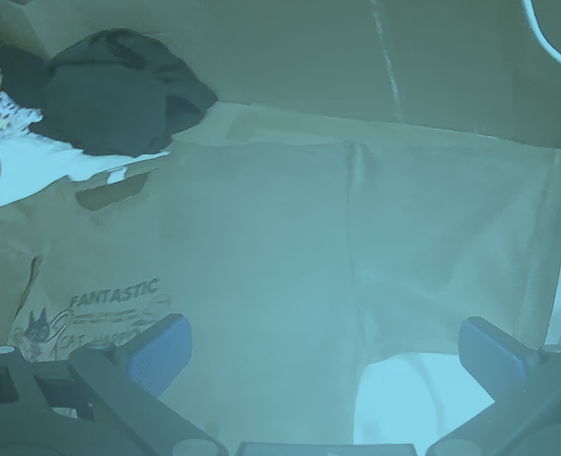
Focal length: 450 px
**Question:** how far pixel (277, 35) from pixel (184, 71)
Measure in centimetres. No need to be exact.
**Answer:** 20

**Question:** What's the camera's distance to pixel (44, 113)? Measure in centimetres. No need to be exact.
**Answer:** 65

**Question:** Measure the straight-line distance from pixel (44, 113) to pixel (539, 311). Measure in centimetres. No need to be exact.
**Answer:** 74

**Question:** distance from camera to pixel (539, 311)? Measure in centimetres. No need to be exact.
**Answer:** 27

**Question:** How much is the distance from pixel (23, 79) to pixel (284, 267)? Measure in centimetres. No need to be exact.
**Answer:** 73

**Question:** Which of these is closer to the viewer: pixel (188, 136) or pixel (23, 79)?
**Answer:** pixel (188, 136)

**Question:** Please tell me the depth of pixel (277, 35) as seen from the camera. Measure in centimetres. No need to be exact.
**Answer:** 44

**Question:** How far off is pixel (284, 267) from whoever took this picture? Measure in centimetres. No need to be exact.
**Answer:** 37

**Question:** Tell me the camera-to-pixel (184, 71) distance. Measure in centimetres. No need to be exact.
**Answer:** 59

